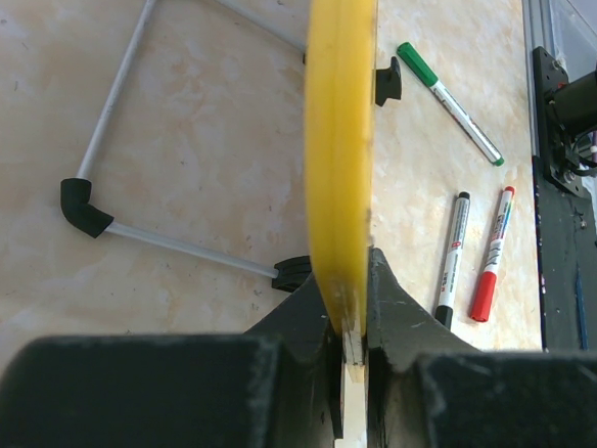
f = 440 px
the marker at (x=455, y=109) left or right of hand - Right.
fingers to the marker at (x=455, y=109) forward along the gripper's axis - 0.228 metres.
